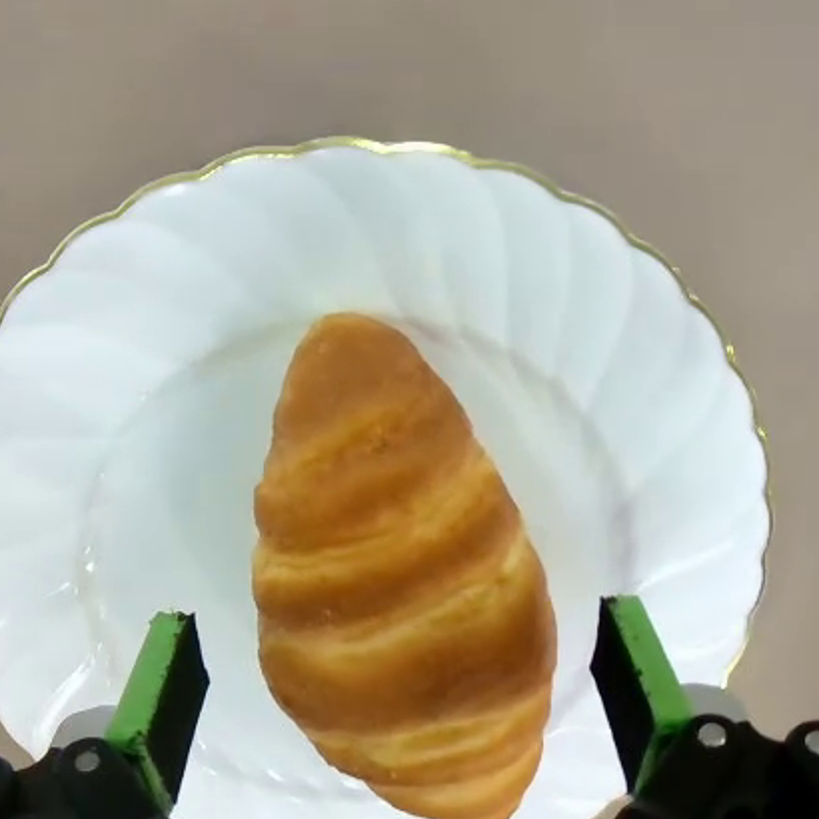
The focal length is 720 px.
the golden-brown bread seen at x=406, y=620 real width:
6.4 cm.
